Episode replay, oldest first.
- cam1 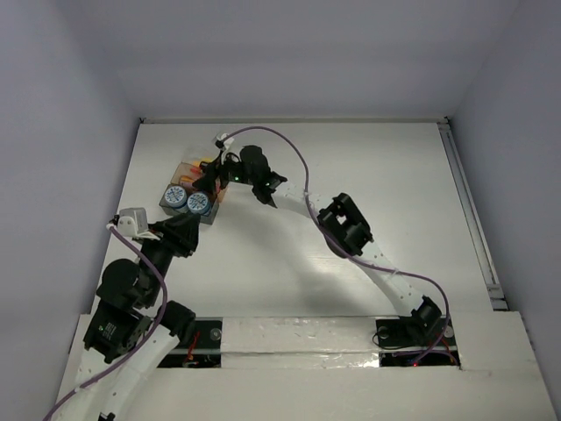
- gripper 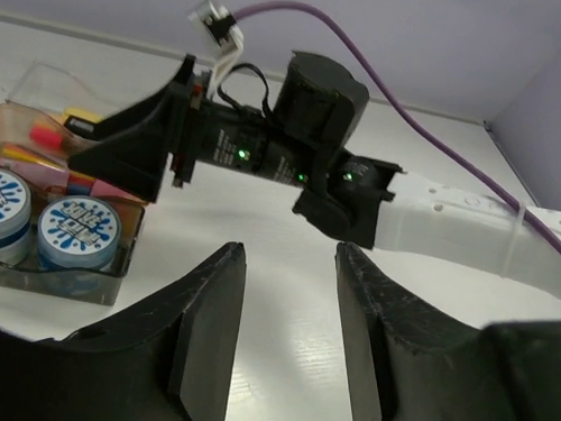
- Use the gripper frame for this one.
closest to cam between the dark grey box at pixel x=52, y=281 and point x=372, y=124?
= dark grey box at pixel x=52, y=281
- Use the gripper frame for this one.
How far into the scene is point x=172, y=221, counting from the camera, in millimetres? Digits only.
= 509
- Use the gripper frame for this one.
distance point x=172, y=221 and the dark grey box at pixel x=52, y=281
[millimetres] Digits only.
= 148
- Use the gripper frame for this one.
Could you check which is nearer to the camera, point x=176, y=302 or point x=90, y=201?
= point x=176, y=302
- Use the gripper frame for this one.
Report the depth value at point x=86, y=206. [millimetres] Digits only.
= 398
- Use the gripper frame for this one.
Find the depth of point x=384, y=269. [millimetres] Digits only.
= 588
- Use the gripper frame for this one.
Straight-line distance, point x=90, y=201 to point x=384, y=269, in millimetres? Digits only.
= 372
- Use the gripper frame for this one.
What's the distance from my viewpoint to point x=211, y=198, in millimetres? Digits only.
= 551
